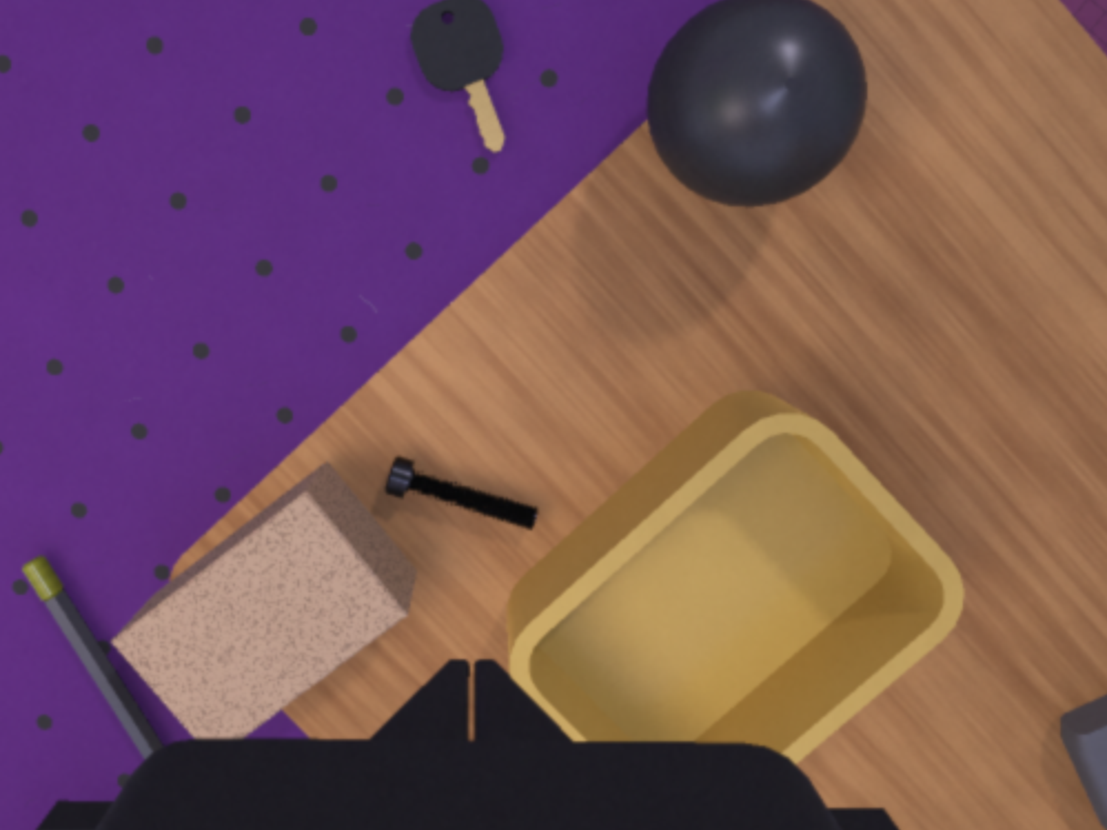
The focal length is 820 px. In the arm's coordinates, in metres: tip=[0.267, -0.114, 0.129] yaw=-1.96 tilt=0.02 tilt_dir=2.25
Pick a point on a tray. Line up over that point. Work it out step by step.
Tray: at (733, 591)
Going straight down, the gripper lands at: (477, 476)
Error right in the picture ≈ 0.083 m
Error up in the picture ≈ -0.036 m
Picture right, in the arm's axes = (cos(yaw), sin(yaw)) = (cos(-1.96), sin(-1.96)) = (-0.379, -0.925)
Picture up, in the arm's axes = (-sin(yaw), cos(yaw)) = (0.925, -0.379)
Move = error right × picture right + error up × picture up = 0.083 × (-0.379, -0.925) + (-0.036) × (0.925, -0.379) = (-0.065, -0.063) m
Goal = tip + move = (0.267, -0.114) + (-0.065, -0.063) = (0.202, -0.177) m
Length of the move = √((-0.065)² + (-0.063)²) = 0.091 m
Lined up before the move (within 0.02 m)? 0.091 ≥ 0.02, so no
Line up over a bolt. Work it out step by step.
Bolt: at (458, 496)
Going straight down, the gripper lands at: (477, 476)
Error right in the picture ≈ -0.006 m
Error up in the picture ≈ -0.004 m
Picture right, in the arm's axes = (cos(yaw), sin(yaw)) = (cos(-1.96), sin(-1.96)) = (-0.379, -0.925)
Picture up, in the arm's axes = (-sin(yaw), cos(yaw)) = (0.925, -0.379)
Move = error right × picture right + error up × picture up = -0.006 × (-0.379, -0.925) + (-0.004) × (0.925, -0.379) = (-0.001, 0.007) m
Goal = tip + move = (0.267, -0.114) + (-0.001, 0.007) = (0.266, -0.107) m
Length of the move = √((-0.001)² + 0.007²) = 0.007 m
Lined up before the move (within 0.02 m)? 0.007 < 0.02, so yes
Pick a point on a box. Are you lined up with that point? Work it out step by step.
Box: at (269, 609)
Going straight down, the gripper lands at: (477, 476)
Error right in the picture ≈ -0.060 m
Error up in the picture ≈ -0.030 m
Picture right, in the arm's axes = (cos(yaw), sin(yaw)) = (cos(-1.96), sin(-1.96)) = (-0.379, -0.925)
Picture up, in the arm's axes = (-sin(yaw), cos(yaw)) = (0.925, -0.379)
Move = error right × picture right + error up × picture up = -0.060 × (-0.379, -0.925) + (-0.030) × (0.925, -0.379) = (-0.005, 0.067) m
Goal = tip + move = (0.267, -0.114) + (-0.005, 0.067) = (0.262, -0.047) m
Length of the move = √((-0.005)² + 0.067²) = 0.067 m
Lined up (within 0.02 m)? 0.067 ≥ 0.02, so no
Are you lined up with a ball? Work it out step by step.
Ball: at (757, 98)
Going straight down, the gripper lands at: (477, 476)
Error right in the picture ≈ 0.067 m
Error up in the picture ≈ 0.111 m
Picture right, in the arm's axes = (cos(yaw), sin(yaw)) = (cos(-1.96), sin(-1.96)) = (-0.379, -0.925)
Picture up, in the arm's axes = (-sin(yaw), cos(yaw)) = (0.925, -0.379)
Move = error right × picture right + error up × picture up = 0.067 × (-0.379, -0.925) + 0.111 × (0.925, -0.379) = (0.077, -0.104) m
Goal = tip + move = (0.267, -0.114) + (0.077, -0.104) = (0.344, -0.218) m
Length of the move = √(0.077² + (-0.104)²) = 0.129 m
Lined up (within 0.02 m)? 0.129 ≥ 0.02, so no
